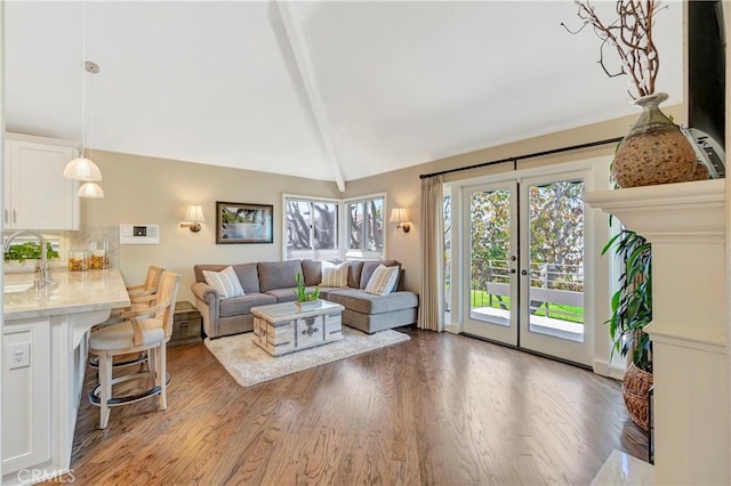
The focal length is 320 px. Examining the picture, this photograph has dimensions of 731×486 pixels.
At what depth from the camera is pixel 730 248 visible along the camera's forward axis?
1.79 ft

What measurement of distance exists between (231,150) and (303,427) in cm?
403

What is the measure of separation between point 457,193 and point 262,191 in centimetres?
325

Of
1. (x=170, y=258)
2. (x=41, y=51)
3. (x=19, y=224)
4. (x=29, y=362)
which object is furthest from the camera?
(x=170, y=258)

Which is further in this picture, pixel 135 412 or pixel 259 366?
pixel 259 366

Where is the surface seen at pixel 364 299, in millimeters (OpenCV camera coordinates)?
(-8, 767, 4387)

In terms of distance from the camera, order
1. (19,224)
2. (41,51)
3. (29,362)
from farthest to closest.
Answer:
(19,224)
(41,51)
(29,362)

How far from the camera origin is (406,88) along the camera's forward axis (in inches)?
138

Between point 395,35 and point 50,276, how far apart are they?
4.05 metres

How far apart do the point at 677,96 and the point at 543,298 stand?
2.12 metres

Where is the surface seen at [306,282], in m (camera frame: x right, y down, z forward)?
(-1.03, 0.69, 5.67)

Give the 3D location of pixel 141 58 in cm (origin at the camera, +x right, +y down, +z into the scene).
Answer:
(-215, -177, 310)

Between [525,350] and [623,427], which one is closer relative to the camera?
[623,427]

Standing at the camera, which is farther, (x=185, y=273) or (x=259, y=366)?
(x=185, y=273)

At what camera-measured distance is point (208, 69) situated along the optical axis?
3.32 metres

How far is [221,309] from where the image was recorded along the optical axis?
4180 mm

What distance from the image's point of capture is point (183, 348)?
3.87 meters

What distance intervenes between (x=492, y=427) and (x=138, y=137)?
502 centimetres

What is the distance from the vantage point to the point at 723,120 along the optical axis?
667 mm

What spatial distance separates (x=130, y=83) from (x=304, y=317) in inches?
121

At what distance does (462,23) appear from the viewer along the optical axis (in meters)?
2.60

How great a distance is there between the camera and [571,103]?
3080mm

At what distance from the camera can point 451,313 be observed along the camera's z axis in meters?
4.51
